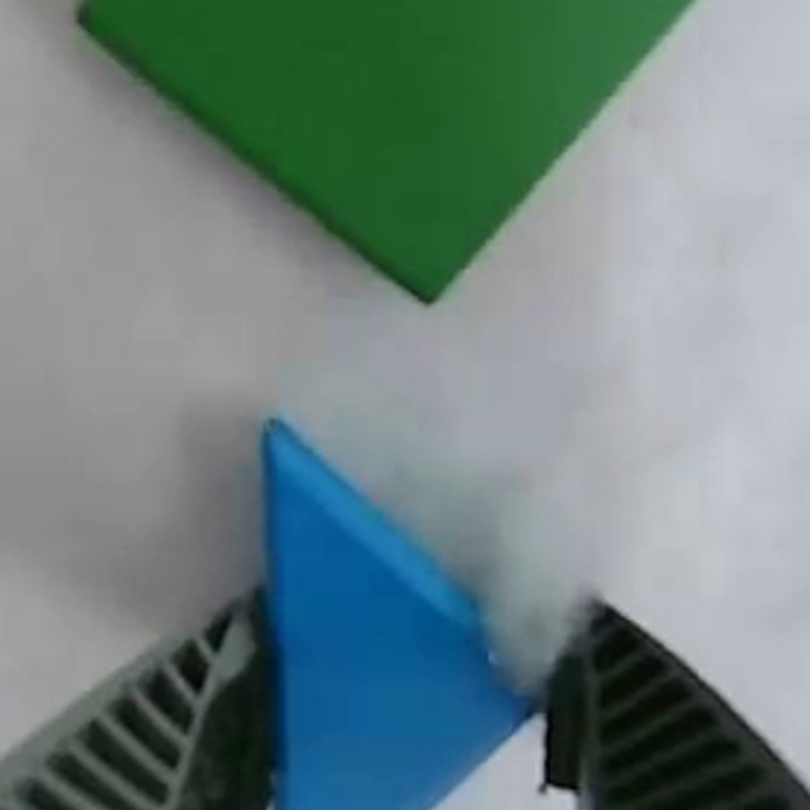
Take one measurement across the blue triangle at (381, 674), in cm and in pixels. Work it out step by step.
Real size ≈ 2.0 cm
Opposite edges: (272, 678), (500, 671)
Size in the image = √((500 - 272)² + (678 - 671)²) = 228 px
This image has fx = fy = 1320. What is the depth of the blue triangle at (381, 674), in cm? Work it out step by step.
Depth = focal length · real size / size in the image = 1320 · 2.0 / 228 = 11.6 cm
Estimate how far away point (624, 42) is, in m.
0.099
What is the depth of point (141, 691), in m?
0.105
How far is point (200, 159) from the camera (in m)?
0.108
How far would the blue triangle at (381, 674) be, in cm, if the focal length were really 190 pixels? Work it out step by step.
Depth = focal length · real size / size in the image = 190 · 2.0 / 228 = 1.7 cm
